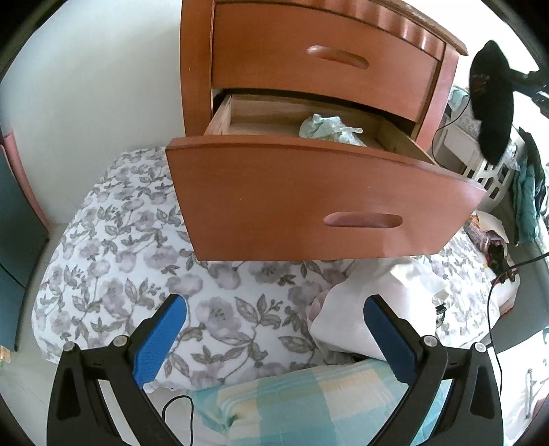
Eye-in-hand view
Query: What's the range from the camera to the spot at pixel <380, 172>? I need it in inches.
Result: Roughly 6.3 inches.
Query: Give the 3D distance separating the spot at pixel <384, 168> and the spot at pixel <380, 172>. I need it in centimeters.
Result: Best guess: 0.6 centimeters.
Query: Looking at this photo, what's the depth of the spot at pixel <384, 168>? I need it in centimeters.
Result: The depth is 15.6 centimeters.
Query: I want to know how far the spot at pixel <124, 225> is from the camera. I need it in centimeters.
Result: Looks like 40.9 centimeters.
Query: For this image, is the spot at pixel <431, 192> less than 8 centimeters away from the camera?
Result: No.
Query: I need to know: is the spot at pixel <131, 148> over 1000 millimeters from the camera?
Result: No.
